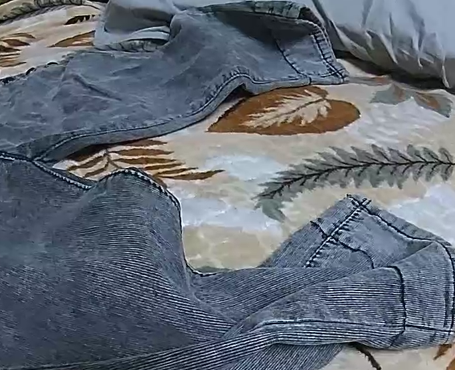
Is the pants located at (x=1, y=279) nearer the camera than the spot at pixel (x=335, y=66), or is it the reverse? The pants located at (x=1, y=279) sits closer.
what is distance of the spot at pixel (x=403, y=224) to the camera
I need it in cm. It's 30.1 cm away.
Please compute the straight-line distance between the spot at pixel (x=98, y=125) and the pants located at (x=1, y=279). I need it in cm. Approximately 20.1 cm.
